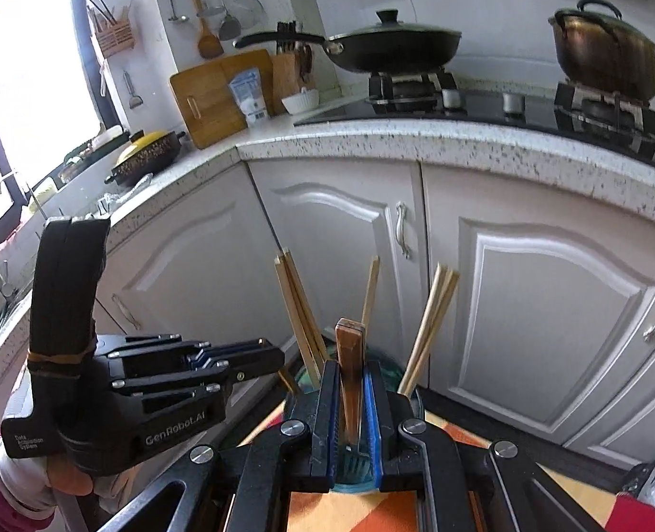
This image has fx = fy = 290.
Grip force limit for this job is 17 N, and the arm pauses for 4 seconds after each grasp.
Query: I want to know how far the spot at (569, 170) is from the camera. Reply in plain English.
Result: The range from the camera to the spot at (569, 170) is 0.22 metres.
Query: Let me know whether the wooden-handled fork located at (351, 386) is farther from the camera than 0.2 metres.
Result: no
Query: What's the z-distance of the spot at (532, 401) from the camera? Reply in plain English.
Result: Measured from the camera, the spot at (532, 401) is 0.49 metres away.
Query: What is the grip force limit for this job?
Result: 17 N
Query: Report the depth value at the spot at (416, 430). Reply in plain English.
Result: From the lens, the spot at (416, 430) is about 0.07 metres away.
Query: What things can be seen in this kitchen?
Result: Stove, pan, pots, cutting boards, chopsticks, white tube, cabinets, grippers
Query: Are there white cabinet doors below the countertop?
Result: Yes, there are white cabinet doors under the counter.
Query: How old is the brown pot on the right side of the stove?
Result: The photo can't tell me how old the pot is.
